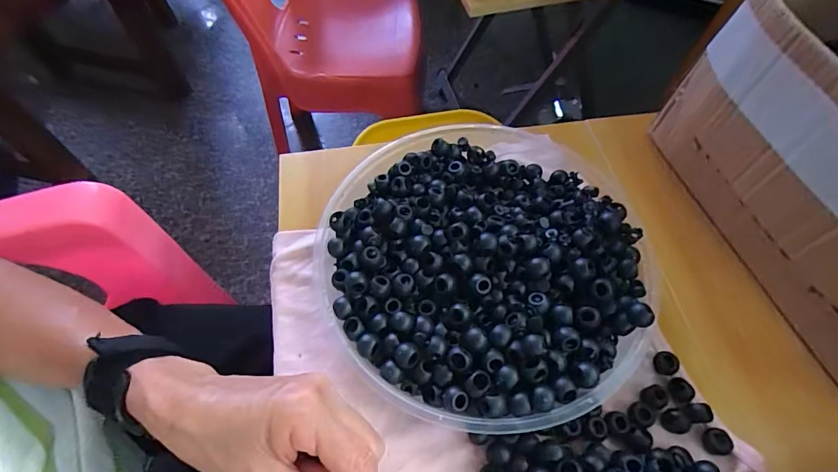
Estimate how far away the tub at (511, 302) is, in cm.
31.4
